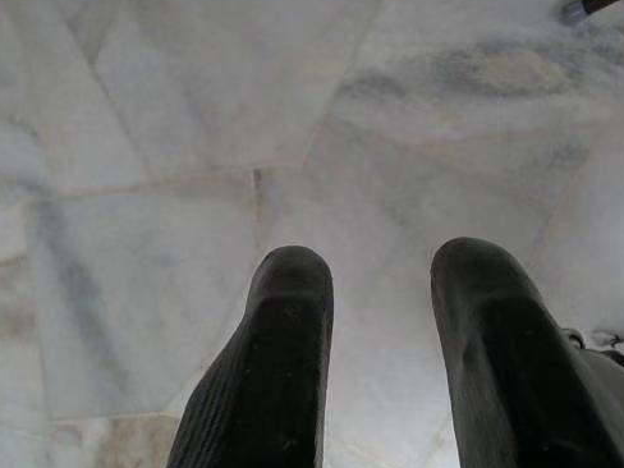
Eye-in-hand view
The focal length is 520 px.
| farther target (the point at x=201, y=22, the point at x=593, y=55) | The point at x=201, y=22 |
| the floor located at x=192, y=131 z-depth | 70 cm |
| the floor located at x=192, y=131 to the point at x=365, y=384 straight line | 40 cm |
